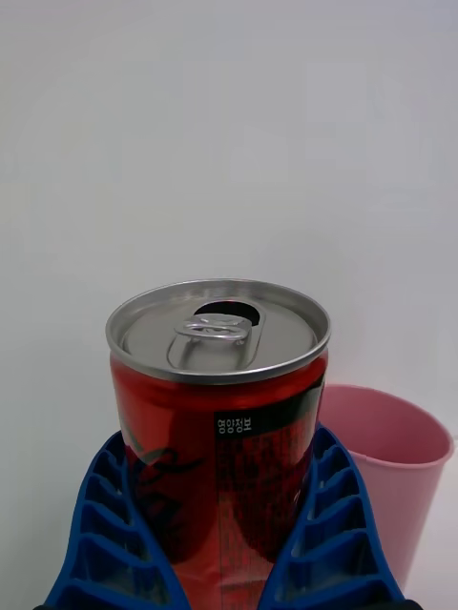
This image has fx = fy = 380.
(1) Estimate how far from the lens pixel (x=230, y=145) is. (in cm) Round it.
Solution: Depth: 33 cm.
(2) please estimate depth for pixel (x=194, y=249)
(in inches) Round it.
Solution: The depth is 13 in.
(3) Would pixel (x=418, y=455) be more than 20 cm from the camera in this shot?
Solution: yes
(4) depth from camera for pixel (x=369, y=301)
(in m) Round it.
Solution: Maybe 0.49 m.
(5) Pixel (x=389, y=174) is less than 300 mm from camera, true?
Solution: no
